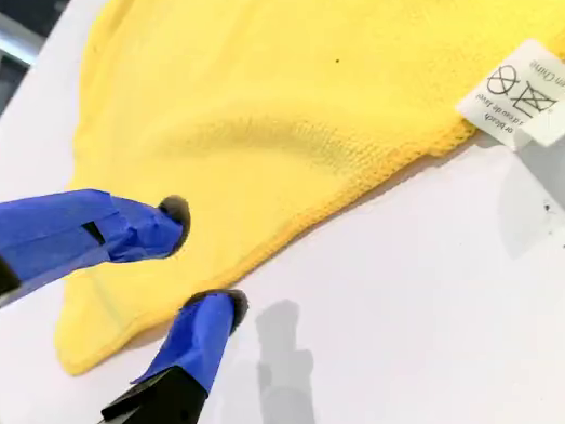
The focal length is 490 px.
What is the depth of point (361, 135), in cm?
15.4
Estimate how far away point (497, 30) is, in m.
0.132
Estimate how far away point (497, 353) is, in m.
0.111
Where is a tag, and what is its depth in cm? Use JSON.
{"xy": [528, 91], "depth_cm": 11.5}
